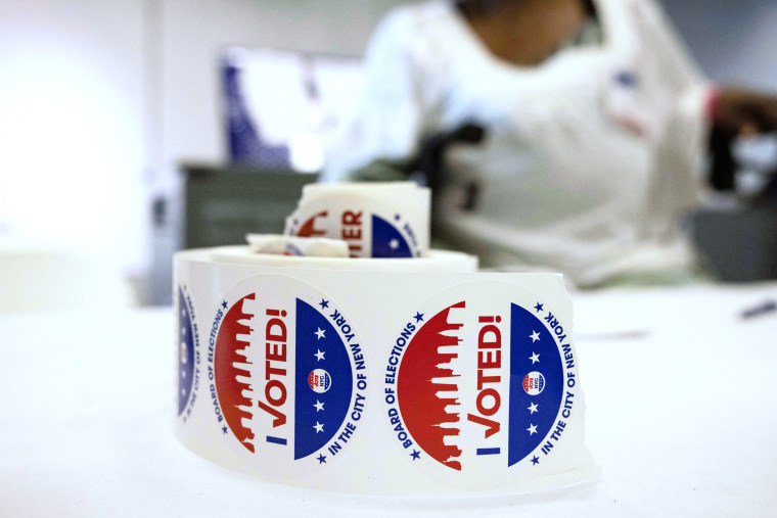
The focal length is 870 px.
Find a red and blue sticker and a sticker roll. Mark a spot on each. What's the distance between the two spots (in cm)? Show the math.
Red and blue sticker: pixel (480, 383), depth ~ 22.5 cm
Sticker roll: pixel (379, 378), depth ~ 22.4 cm
Offset across the image ~ 2.6 cm
Depth offset = 22.5 - 22.4 = 0.1 cm
Distance = sqrt(offset across the image**2 + depth offset**2) = sqrt(2.6**2 + 0.1**2) = 2.6 cm
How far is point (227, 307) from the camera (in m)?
0.24
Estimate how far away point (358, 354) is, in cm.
22.5
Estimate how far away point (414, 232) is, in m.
0.29
